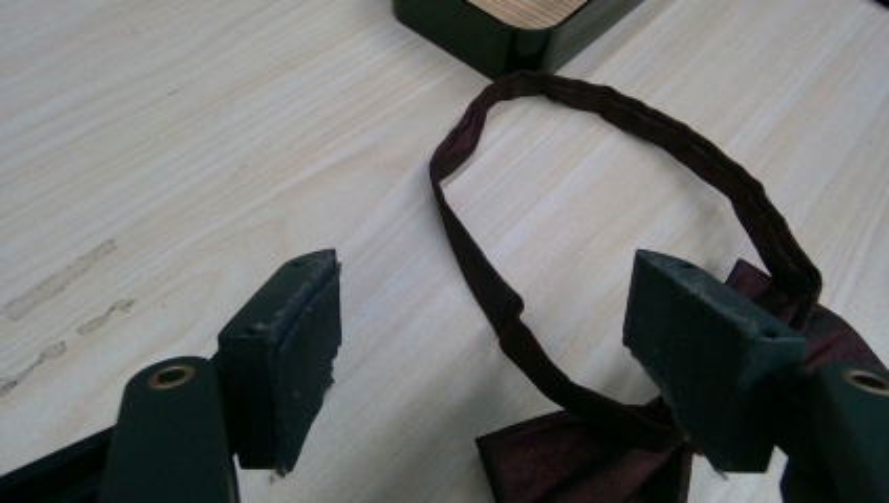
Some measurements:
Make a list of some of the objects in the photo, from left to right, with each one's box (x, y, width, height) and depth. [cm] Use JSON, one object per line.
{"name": "dark green box", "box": [392, 0, 250, 78], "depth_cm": 19.9}
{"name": "dark maroon bow tie", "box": [430, 71, 455, 432], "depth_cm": 12.9}

